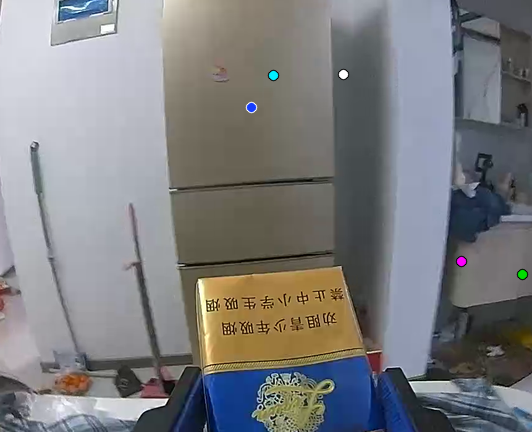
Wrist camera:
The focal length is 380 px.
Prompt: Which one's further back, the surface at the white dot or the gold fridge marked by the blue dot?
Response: surface at the white dot

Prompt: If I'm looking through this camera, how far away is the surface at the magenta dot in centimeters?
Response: 143

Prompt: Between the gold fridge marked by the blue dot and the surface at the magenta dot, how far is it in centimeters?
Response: 104

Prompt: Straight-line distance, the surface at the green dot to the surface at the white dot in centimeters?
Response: 125

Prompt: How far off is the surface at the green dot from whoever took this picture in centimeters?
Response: 148

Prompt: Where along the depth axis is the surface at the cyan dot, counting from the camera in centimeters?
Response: 112

